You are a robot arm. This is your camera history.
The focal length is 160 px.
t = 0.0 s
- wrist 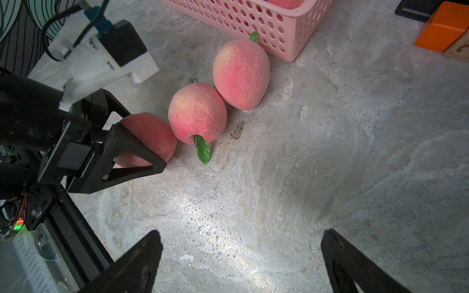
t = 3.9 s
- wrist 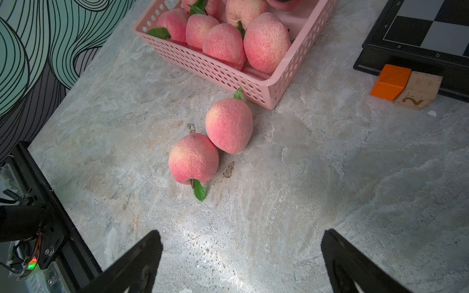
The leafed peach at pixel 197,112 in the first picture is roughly 2.8 inches across.
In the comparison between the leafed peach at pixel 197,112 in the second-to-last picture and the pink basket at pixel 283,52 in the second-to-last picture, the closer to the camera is the leafed peach.
